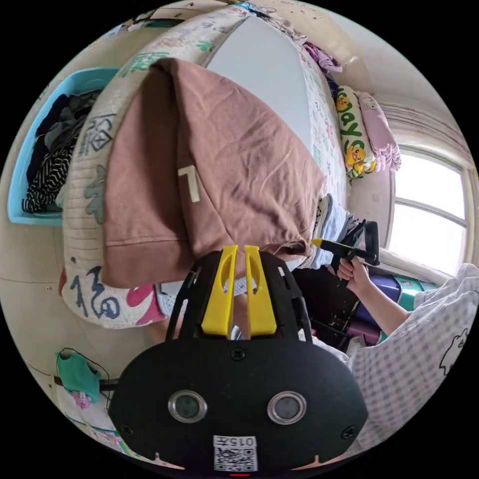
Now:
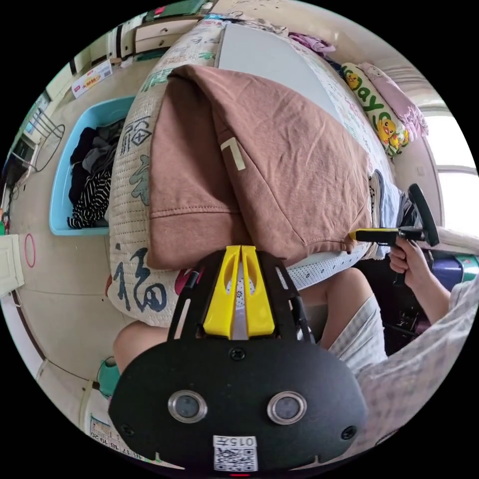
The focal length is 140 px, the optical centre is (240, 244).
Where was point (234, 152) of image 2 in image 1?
[191, 182]
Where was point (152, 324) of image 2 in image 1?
[107, 327]
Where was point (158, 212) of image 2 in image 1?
[111, 242]
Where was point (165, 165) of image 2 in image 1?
[120, 188]
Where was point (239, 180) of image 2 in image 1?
[191, 212]
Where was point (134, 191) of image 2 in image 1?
[88, 207]
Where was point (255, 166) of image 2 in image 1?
[208, 198]
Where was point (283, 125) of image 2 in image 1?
[247, 151]
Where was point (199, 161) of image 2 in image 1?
[154, 184]
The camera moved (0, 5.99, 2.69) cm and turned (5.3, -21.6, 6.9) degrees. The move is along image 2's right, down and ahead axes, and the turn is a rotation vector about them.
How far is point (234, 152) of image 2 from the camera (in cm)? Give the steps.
Match in image 1: (191, 182)
Lens distortion: too large to triangulate
Depth by eye ~ 16.0 cm
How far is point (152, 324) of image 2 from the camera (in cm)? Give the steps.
Match in image 1: (107, 327)
Lens distortion: too large to triangulate
Depth by eye ~ 18.1 cm
